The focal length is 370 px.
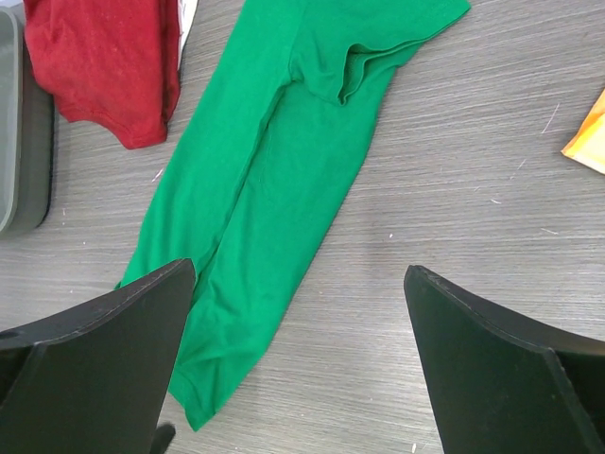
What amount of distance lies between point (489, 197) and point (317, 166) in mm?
165

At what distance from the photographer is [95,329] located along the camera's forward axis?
0.080m

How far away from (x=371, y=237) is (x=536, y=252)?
0.139 meters

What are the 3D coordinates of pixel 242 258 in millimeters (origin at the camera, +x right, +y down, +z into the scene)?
(-68, 36, 411)

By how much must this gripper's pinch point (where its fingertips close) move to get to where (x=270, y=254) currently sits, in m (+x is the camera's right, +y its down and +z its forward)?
(-0.033, 0.012, 0.249)

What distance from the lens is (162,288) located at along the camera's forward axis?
0.117 metres

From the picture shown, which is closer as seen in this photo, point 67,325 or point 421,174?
point 67,325

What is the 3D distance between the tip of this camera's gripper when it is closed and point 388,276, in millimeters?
221

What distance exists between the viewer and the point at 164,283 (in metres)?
0.119

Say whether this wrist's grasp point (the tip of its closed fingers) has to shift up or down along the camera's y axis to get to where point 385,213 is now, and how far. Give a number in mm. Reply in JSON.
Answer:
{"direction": "up", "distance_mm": 31}

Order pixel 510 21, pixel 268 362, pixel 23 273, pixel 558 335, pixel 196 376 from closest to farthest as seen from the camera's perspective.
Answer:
pixel 558 335
pixel 510 21
pixel 268 362
pixel 196 376
pixel 23 273

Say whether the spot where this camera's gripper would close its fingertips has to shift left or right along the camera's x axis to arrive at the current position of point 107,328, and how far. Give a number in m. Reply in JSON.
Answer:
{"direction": "left", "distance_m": 0.043}

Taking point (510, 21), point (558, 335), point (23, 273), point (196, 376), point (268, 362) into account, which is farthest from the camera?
point (23, 273)

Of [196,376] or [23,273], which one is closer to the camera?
[196,376]

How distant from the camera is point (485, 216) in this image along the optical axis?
0.323 meters

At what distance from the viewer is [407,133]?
1.163 feet

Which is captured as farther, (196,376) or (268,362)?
(196,376)

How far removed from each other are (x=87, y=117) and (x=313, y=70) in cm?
35.1

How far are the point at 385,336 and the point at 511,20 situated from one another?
30.8 cm

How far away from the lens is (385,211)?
35.8 cm

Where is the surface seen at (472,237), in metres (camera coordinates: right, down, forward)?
(0.149, 0.010, 0.326)

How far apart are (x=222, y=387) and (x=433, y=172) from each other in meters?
0.318

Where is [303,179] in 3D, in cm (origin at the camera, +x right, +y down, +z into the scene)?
(0.0, -5.0, 39.1)

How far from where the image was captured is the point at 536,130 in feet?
1.023

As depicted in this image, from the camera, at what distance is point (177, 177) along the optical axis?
45.5cm

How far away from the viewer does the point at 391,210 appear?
1.166 ft

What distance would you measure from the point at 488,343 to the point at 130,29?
50.1 centimetres
